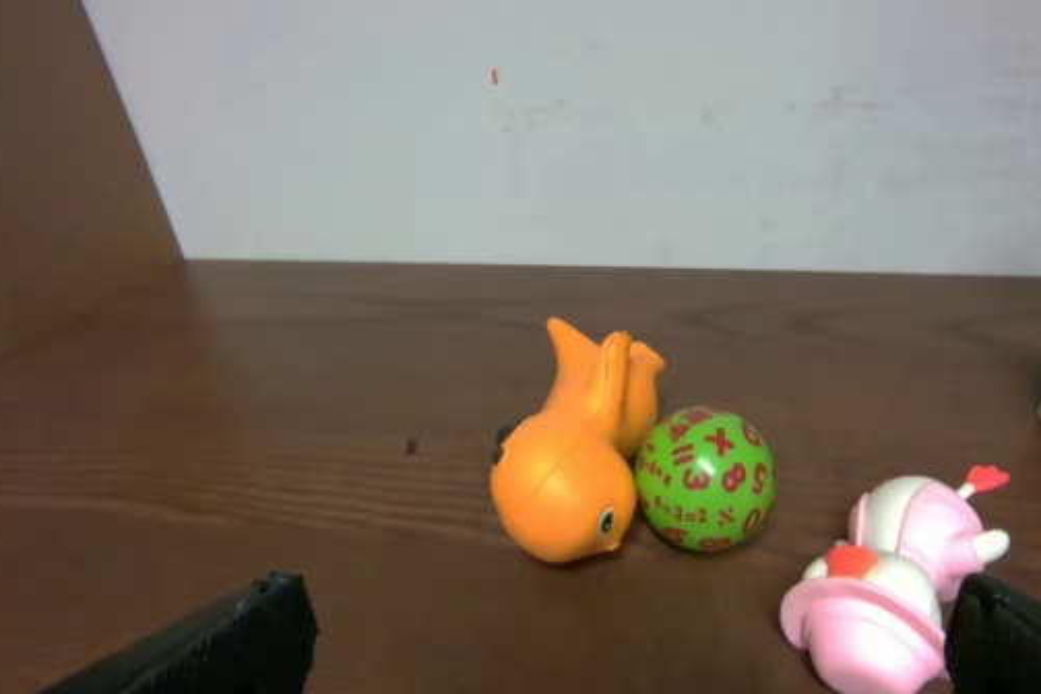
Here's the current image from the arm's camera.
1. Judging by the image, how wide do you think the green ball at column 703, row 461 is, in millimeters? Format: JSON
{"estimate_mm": 62}
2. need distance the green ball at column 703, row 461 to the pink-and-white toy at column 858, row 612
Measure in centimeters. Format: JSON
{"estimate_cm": 8.7}
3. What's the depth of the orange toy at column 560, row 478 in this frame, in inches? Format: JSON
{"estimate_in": 11.6}
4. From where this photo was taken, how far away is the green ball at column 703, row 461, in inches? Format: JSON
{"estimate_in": 11.6}
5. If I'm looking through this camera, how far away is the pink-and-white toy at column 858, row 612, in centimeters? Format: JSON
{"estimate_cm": 24.4}
